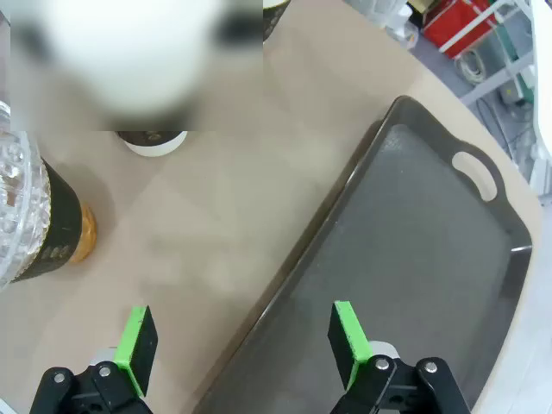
what's the real distance the spot at pixel (x=279, y=334) to the spot at pixel (x=494, y=38)
Tell me briefly.

Straight line: 302.0 centimetres.

Say which is nearer to the lens: the spot at pixel (x=248, y=289) or the spot at pixel (x=464, y=341). Answer in a sentence.

The spot at pixel (x=248, y=289) is closest.

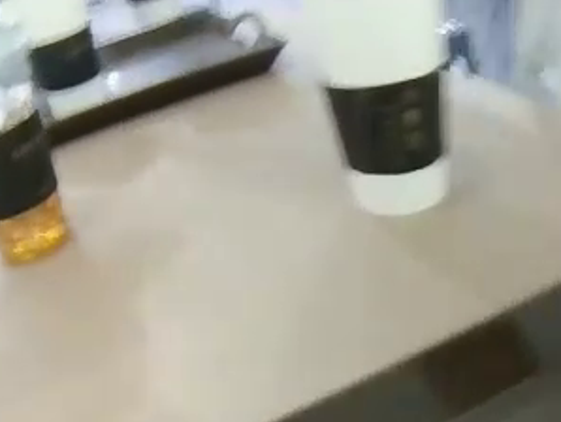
what's the real distance the spot at pixel (x=503, y=364) to the spot at pixel (x=19, y=270)
Tell me briefly.

Straight line: 33.6 centimetres.

Say which is nearer to the lens: the spot at pixel (x=19, y=270) or the spot at pixel (x=362, y=31). Answer in a sentence.

The spot at pixel (x=362, y=31) is closest.

